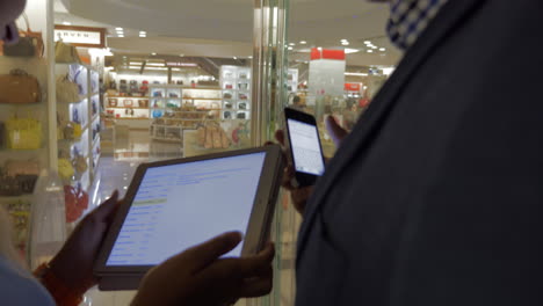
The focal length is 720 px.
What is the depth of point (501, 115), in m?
0.551
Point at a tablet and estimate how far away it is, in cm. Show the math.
Pixel: (189, 210)
Endpoints: (94, 268), (282, 164)
Apparent size = √((282 − 94)² + (268 − 164)²) = 215 px
True size ≈ 26.0 cm
Distance from the camera = focal length × true size ÷ apparent size = 720 × 26.0 ÷ 215 = 87.1 cm
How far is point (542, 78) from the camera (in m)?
0.551
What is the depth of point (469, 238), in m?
0.553
